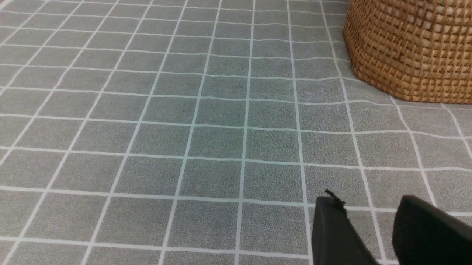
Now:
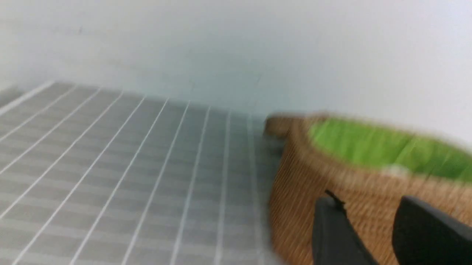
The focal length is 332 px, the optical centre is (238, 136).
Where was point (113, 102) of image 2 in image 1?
out of view
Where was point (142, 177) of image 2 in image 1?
[194, 36]
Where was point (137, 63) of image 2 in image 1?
out of view
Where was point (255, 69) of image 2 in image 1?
out of view
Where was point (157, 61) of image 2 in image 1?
out of view
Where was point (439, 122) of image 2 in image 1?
out of view
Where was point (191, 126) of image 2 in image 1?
out of view
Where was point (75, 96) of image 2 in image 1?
out of view
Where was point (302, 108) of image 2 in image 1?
out of view
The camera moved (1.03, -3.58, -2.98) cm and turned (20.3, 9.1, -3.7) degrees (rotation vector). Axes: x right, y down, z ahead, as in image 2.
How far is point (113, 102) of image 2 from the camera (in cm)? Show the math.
Match in image 1: out of view, so can't triangulate
Estimated depth ≈ 66.4 cm
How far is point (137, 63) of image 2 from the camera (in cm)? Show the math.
Match in image 1: out of view, so can't triangulate
Estimated depth ≈ 70.2 cm
